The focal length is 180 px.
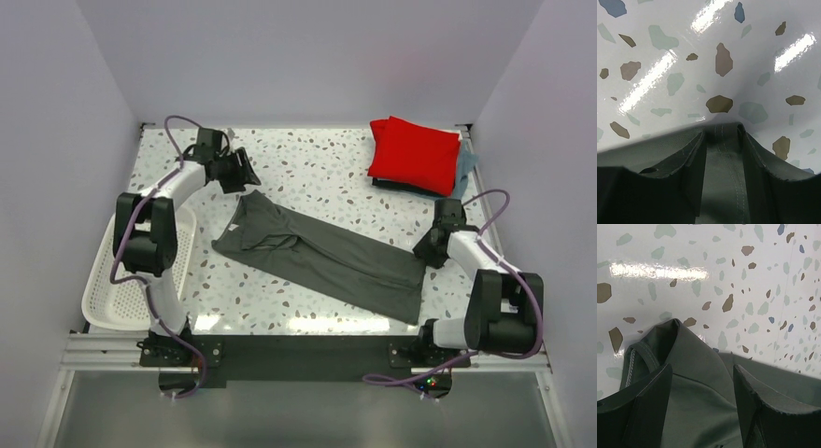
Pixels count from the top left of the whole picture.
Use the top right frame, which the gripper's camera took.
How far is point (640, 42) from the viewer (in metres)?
0.135

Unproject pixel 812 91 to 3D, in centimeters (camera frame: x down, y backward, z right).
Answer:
(-1.5, -12.7, 7.5)

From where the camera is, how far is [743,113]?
145mm

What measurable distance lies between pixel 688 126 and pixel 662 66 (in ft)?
0.174

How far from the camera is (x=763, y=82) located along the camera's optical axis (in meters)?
0.131

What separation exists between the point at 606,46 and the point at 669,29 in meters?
0.050

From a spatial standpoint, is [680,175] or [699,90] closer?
[680,175]

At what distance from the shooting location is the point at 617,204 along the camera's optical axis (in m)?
0.034

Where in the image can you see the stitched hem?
(735, 177)

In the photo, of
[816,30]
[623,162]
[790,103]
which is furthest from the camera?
[623,162]

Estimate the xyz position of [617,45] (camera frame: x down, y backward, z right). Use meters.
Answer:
(-0.048, -0.139, -0.066)

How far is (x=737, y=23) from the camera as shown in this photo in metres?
0.117

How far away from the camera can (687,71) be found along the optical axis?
0.138m

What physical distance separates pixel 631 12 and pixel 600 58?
4.5 cm

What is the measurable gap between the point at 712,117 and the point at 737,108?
22mm

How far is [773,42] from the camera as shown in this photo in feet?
0.386

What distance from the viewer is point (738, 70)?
0.429 ft
